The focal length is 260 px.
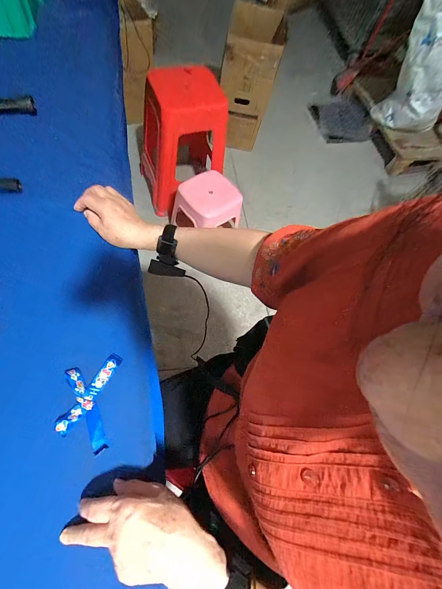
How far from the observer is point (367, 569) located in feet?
0.578

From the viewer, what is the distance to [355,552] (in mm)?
182

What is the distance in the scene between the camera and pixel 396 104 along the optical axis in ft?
6.265

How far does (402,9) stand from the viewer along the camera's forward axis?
2039mm

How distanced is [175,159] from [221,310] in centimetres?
78.4

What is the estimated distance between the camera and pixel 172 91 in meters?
1.097

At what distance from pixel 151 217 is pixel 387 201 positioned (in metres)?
1.625

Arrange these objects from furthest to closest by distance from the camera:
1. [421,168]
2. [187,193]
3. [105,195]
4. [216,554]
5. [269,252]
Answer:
[421,168] > [187,193] > [105,195] > [269,252] > [216,554]

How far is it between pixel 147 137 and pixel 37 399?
3.962 feet

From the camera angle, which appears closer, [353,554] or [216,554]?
[353,554]

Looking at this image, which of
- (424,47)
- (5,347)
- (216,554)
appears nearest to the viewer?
(216,554)

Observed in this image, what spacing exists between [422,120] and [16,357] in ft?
8.531

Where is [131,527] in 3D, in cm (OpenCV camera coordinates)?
(-9.7, 24.5, 24.1)

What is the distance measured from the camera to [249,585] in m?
0.245

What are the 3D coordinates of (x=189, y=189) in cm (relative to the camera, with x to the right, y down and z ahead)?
(-16.5, -46.1, 118.8)

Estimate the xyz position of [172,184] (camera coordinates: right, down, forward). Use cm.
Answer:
(-26.9, -54.5, 132.9)

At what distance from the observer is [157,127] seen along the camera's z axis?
1.208 metres

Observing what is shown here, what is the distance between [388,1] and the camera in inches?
76.13

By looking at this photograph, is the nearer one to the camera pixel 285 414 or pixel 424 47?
pixel 285 414

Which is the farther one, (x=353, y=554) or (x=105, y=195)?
(x=105, y=195)

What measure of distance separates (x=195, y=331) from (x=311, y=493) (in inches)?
40.32

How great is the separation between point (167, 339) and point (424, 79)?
6.842ft

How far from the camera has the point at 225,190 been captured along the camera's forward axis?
1.239m
